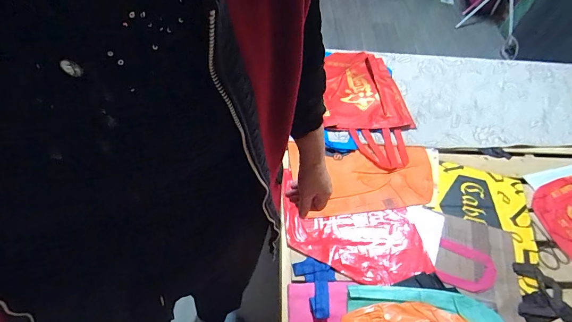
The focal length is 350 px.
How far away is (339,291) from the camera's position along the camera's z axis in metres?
0.861

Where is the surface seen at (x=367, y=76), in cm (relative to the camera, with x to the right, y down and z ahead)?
(33.0, -34.1, 141.6)

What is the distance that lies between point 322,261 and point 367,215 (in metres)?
0.202

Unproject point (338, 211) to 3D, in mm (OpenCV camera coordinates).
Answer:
(155, 151, 1039)

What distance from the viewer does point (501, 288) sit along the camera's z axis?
89.1cm

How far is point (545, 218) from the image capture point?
1.054 meters

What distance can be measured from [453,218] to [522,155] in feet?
1.280

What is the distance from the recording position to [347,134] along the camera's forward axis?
1.218 metres

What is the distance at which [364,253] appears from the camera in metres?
0.934

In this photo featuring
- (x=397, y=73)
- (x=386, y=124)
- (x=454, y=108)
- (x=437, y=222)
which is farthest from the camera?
(x=397, y=73)

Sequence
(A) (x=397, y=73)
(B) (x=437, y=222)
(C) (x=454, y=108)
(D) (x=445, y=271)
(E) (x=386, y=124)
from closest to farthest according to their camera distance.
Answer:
(D) (x=445, y=271), (B) (x=437, y=222), (E) (x=386, y=124), (C) (x=454, y=108), (A) (x=397, y=73)

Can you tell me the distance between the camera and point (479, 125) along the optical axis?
131.6 cm

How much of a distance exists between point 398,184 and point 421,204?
3.56 inches

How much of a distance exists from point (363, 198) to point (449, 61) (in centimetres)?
98.7

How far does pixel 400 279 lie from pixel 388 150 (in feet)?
1.467

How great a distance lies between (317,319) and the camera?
81.8 cm

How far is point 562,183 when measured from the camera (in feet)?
3.715

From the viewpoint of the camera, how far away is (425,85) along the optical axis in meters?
1.483

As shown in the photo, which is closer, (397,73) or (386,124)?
(386,124)

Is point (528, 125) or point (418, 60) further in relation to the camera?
point (418, 60)

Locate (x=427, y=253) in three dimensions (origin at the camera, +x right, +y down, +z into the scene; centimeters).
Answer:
(38.2, 25.1, 94.8)

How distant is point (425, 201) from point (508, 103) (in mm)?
754

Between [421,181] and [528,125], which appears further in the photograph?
[528,125]
